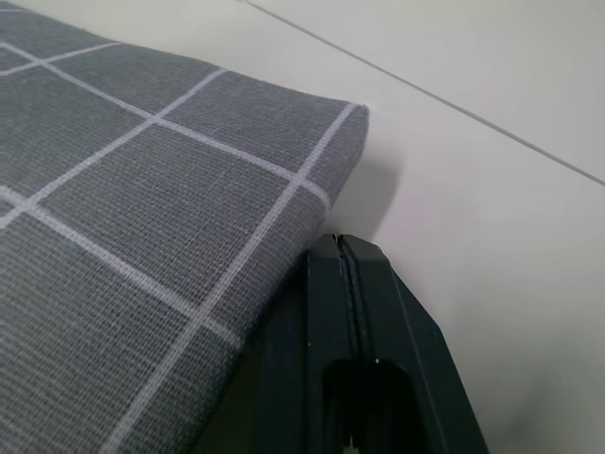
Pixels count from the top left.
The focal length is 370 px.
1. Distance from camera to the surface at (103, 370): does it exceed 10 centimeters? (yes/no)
No
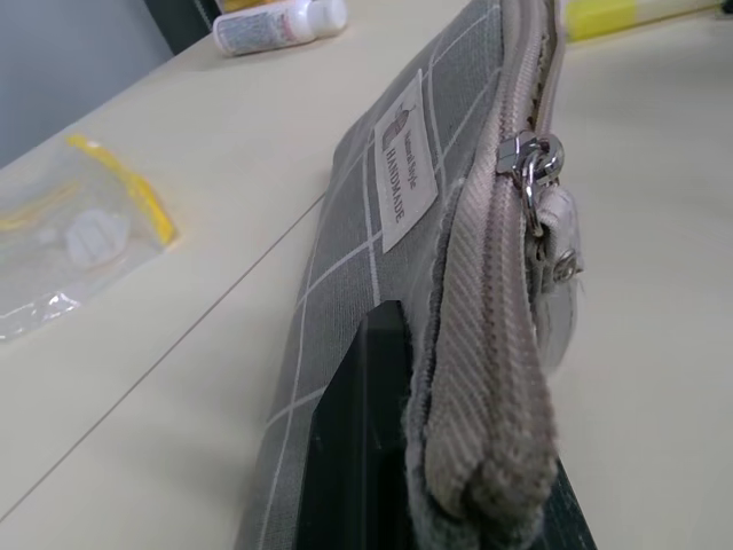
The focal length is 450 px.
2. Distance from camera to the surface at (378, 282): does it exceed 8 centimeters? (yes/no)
Yes
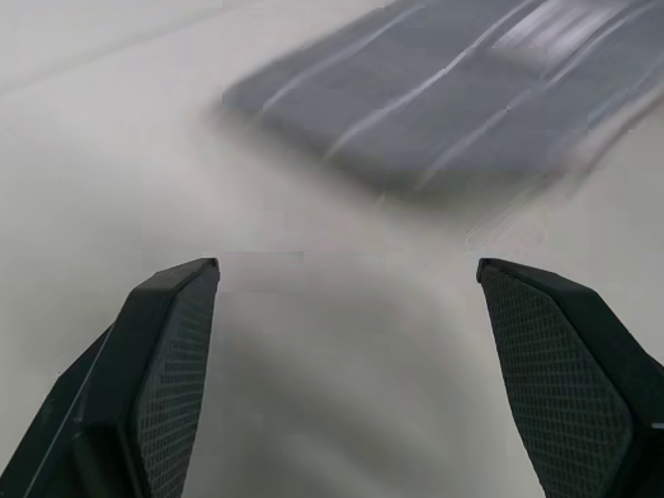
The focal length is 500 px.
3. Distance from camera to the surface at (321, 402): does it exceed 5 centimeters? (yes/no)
Yes
